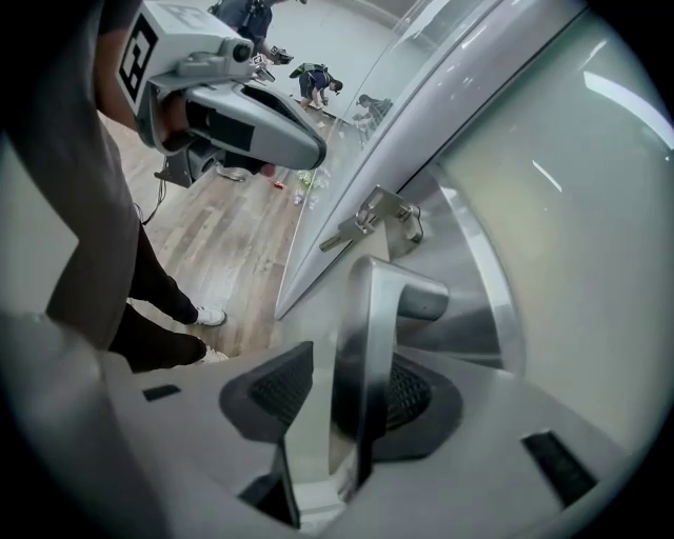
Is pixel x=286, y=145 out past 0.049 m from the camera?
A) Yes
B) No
A
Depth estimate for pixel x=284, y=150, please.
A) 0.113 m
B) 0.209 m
A
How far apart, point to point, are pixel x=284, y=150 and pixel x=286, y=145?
0.004 m
